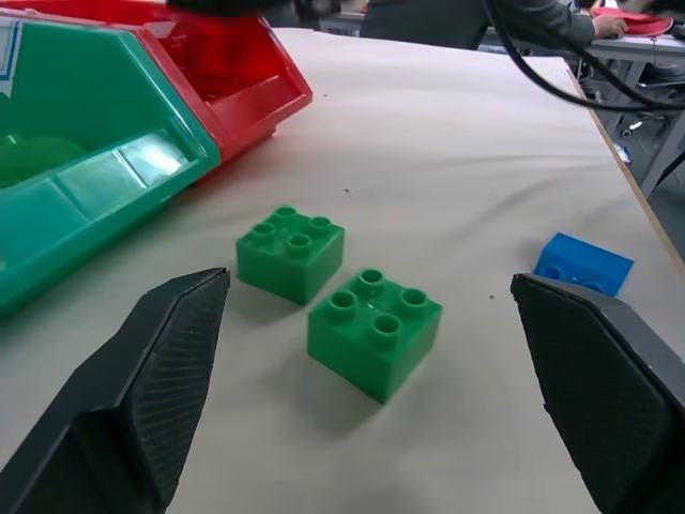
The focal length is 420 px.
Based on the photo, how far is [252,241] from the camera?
16.8 cm

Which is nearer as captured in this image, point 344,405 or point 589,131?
point 344,405

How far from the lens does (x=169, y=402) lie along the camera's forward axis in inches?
2.69

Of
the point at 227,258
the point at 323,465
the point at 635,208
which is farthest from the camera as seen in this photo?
the point at 635,208

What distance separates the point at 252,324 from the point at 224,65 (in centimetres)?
22.3

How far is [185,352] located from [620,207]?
264 mm

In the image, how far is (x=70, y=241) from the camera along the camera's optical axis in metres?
0.138

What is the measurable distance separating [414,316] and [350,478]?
0.051 m

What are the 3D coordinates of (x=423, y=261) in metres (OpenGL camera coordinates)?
(0.037, -0.002, -0.192)

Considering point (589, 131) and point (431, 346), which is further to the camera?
point (589, 131)

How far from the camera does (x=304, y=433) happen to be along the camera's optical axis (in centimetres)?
12.0

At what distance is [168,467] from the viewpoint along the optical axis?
68 millimetres

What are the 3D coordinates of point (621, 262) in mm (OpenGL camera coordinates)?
(116, -2, -172)

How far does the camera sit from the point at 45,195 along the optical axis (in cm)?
13.8

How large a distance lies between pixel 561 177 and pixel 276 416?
0.812 ft

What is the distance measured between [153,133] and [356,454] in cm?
15.8

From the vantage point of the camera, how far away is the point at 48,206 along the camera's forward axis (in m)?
0.138

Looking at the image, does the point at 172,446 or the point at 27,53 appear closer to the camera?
the point at 172,446

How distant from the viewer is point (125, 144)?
17.2cm

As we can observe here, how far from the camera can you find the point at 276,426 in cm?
12.2

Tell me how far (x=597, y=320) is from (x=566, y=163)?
268 mm

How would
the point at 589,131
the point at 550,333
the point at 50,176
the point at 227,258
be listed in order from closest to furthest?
the point at 550,333 < the point at 50,176 < the point at 227,258 < the point at 589,131

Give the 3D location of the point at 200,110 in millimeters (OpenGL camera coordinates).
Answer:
(-70, 73, -208)
